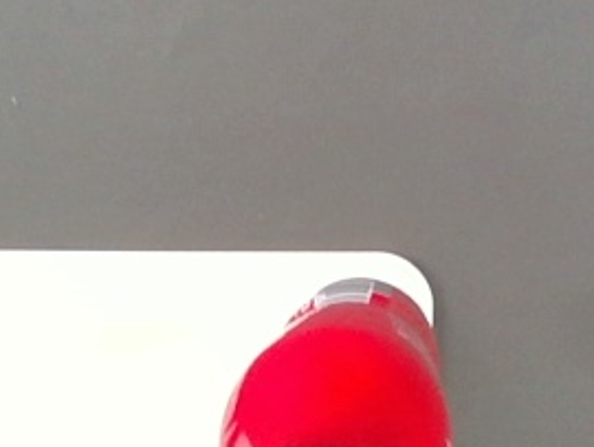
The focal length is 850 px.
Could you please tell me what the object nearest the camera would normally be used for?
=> It looks like a bottle or similar container, which is normally used for holding liquids or other contents.
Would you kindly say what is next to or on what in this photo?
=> A shiny, rounded red object is over the corner of a flat white item, which lies on a grey surface.
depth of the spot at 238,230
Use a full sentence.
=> The range from the camera to the spot at 238,230 is 0.553 m.
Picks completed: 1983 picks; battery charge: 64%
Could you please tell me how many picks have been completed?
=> 1983 picks have been completed.
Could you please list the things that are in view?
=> In view are a shiny red object that looks like a bottle, a flat white item with a rounded corner, and a plain grey surface.
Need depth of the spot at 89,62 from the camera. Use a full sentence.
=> The camera sees the spot at 89,62 at a depth of 0.535 m.
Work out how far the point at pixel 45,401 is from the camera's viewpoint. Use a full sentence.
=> Along the camera's viewing axis, the point at pixel 45,401 is 0.590 m out.
